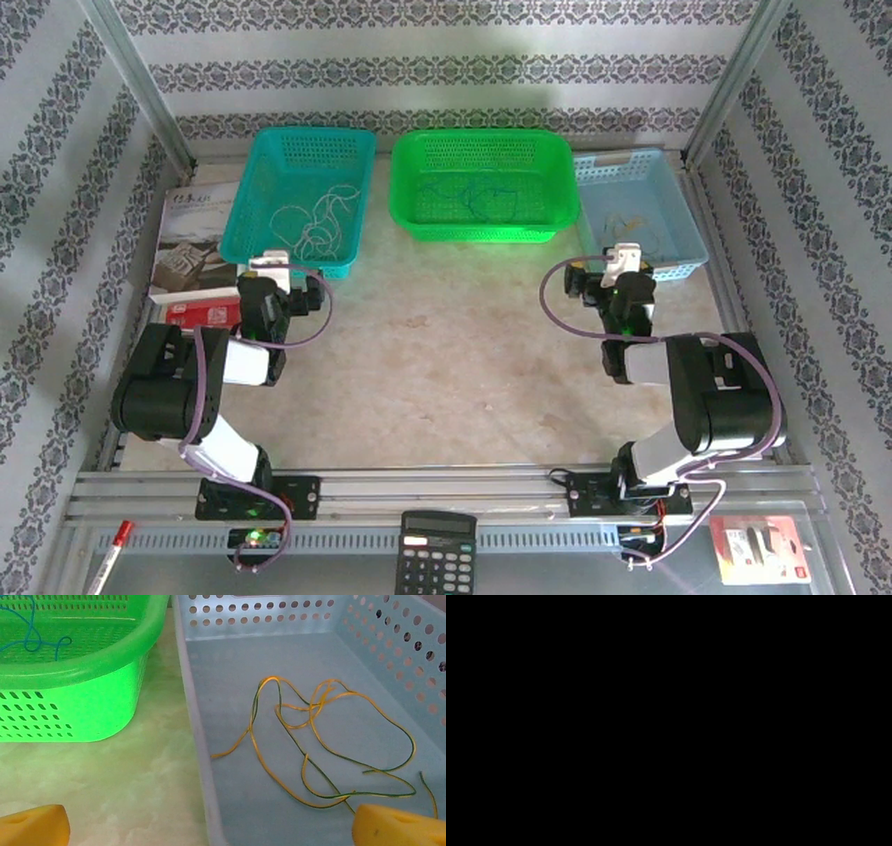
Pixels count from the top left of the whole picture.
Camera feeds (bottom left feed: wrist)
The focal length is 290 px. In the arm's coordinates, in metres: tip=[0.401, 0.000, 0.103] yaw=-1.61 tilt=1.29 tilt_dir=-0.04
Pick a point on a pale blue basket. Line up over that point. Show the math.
Pale blue basket: pixel (196, 715)
Spot straight below the gripper: (212, 832)
Offset right in the picture ≈ -0.007 m
Offset up in the picture ≈ 0.055 m
Picture right, in the arm's axes = (cos(yaw), sin(yaw)) = (cos(-1.61), sin(-1.61)) = (-0.039, -0.999)
Picture up, in the arm's axes = (-sin(yaw), cos(yaw)) = (0.999, -0.039)
Move = offset right · picture right + offset up · picture up = -0.007 · (-0.039, -0.999) + 0.055 · (0.999, -0.039) = (0.055, 0.005) m
Goal = tip + move = (0.401, 0.000) + (0.055, 0.005) = (0.456, 0.005) m
Length of the move = √(0.055² + 0.005²) = 0.055 m
Lined up to begin with (within 0.02 m)? 0.055 ≥ 0.02, so no
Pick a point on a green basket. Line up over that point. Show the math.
Green basket: pixel (85, 671)
Spot straight below the gripper: (212, 832)
Offset right in the picture ≈ -0.063 m
Offset up in the picture ≈ 0.077 m
Picture right, in the arm's axes = (cos(yaw), sin(yaw)) = (cos(-1.61), sin(-1.61)) = (-0.039, -0.999)
Picture up, in the arm's axes = (-sin(yaw), cos(yaw)) = (0.999, -0.039)
Move = offset right · picture right + offset up · picture up = -0.063 · (-0.039, -0.999) + 0.077 · (0.999, -0.039) = (0.079, 0.060) m
Goal = tip + move = (0.401, 0.000) + (0.079, 0.060) = (0.480, 0.060) m
Length of the move = √(0.079² + 0.060²) = 0.099 m
Lined up to begin with (within 0.02 m)? 0.099 ≥ 0.02, so no
